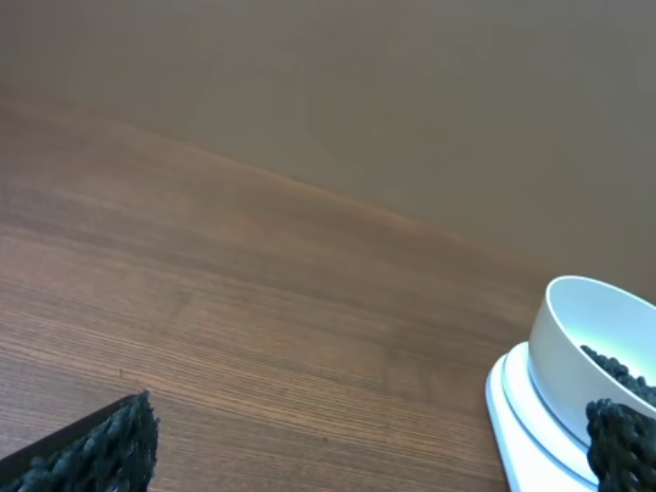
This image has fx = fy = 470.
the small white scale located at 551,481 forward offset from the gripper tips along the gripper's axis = 5.3 inches
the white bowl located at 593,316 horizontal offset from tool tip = 7.2 inches to the right
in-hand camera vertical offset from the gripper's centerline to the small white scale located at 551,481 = 7.4 inches down
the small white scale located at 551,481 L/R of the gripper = right
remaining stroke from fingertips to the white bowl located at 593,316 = 10.6 inches
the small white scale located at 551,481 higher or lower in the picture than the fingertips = lower
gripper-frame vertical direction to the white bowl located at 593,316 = down
